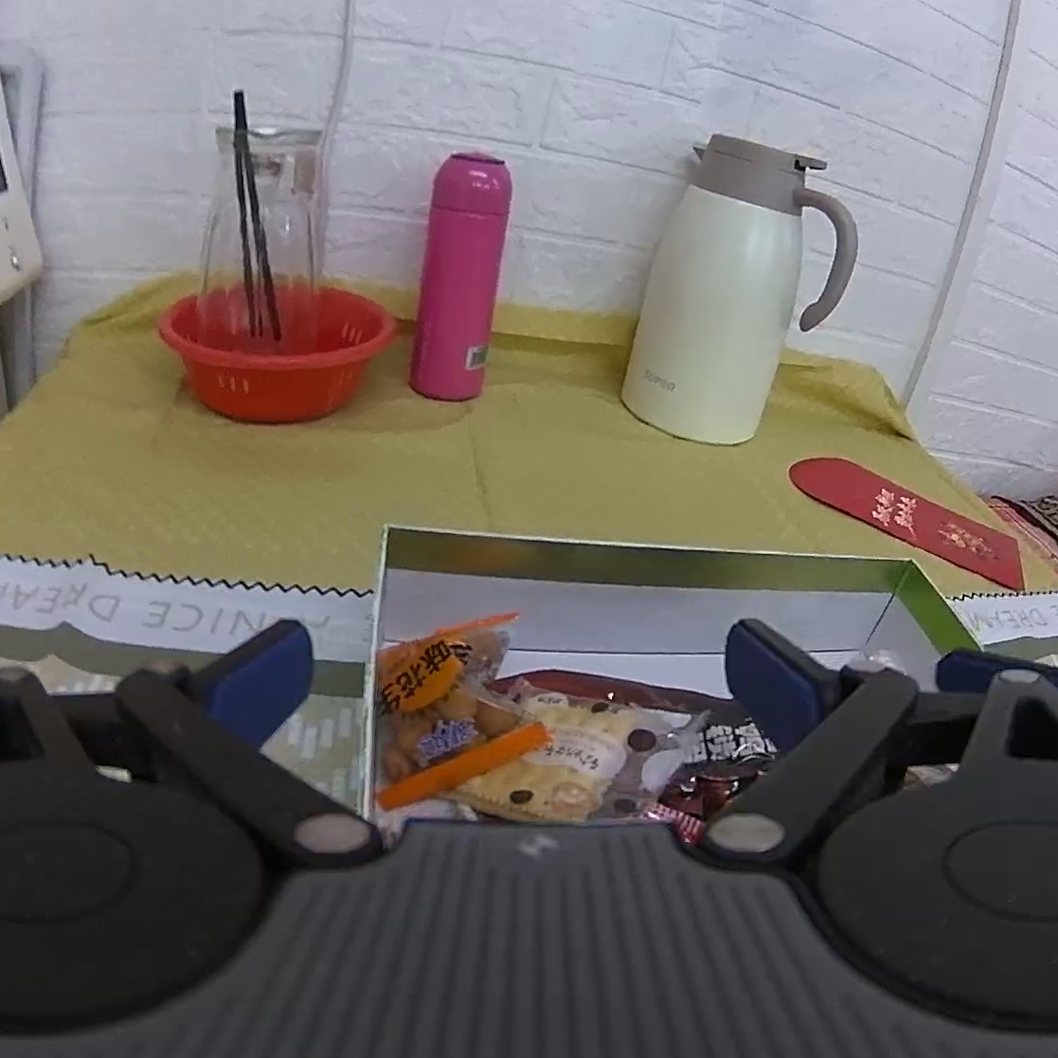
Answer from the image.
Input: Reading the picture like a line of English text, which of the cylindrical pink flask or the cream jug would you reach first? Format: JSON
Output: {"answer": "the cylindrical pink flask"}
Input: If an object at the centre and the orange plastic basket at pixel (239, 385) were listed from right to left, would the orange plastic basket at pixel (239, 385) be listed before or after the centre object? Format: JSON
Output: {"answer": "after"}
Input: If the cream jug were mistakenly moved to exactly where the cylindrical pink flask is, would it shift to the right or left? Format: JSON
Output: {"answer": "left"}
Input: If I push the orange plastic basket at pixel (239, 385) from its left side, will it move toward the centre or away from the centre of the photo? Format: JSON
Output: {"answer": "toward the centre"}
